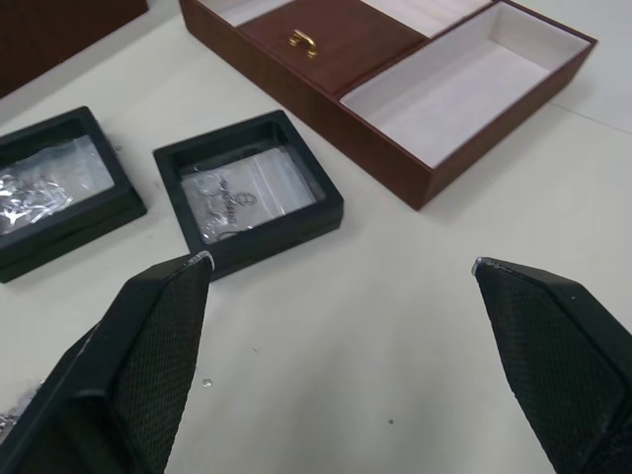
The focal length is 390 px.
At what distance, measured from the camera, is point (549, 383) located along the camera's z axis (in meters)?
0.073

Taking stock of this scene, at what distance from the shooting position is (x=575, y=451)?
66mm

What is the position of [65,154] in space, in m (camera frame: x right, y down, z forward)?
(-0.124, -0.041, 0.189)

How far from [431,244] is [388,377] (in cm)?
6.4

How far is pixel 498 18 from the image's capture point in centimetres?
24.8

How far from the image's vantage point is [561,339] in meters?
0.069

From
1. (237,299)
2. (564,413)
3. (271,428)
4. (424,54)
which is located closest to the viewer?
(564,413)

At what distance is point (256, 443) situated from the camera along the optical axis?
0.418ft

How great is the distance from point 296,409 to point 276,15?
0.711 feet

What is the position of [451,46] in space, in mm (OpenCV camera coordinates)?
(84, -117, 235)

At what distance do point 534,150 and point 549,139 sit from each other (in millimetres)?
14

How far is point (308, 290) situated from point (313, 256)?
0.017m

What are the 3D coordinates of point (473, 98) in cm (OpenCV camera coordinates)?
(9.4, -8.3, 22.7)

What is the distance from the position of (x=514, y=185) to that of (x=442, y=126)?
0.165 feet

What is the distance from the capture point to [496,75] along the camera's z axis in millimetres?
240

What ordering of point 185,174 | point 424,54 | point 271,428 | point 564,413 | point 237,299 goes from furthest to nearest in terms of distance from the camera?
point 424,54 > point 185,174 > point 237,299 > point 271,428 > point 564,413

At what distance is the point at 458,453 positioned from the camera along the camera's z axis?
0.408ft

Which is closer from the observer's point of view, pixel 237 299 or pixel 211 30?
pixel 237 299

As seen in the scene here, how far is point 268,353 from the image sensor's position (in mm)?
145

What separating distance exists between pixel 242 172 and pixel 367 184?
6.3 centimetres

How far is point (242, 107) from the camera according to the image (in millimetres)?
220

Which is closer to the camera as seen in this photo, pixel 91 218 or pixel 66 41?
pixel 91 218

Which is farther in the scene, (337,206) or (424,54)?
(424,54)
